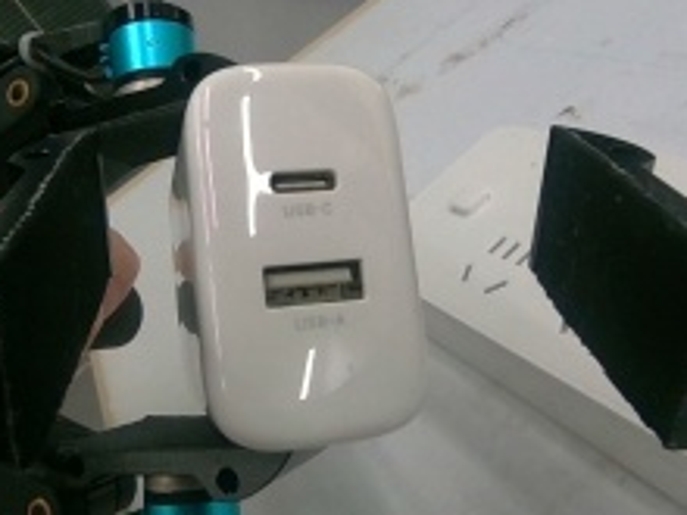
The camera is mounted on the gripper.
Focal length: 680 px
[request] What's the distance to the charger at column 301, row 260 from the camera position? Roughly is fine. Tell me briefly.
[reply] Roughly 8 centimeters.
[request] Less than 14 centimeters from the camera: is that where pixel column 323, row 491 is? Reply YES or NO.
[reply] NO.
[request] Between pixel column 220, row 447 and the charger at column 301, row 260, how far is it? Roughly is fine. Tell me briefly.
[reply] That's roughly 4 centimeters.
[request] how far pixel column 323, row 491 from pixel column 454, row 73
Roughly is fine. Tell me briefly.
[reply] Around 27 centimeters, point to point.
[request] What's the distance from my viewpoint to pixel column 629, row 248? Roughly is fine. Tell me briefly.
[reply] Its depth is about 9 centimeters.
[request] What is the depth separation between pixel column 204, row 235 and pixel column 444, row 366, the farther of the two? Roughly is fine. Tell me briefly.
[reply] It's 16 centimeters farther away.
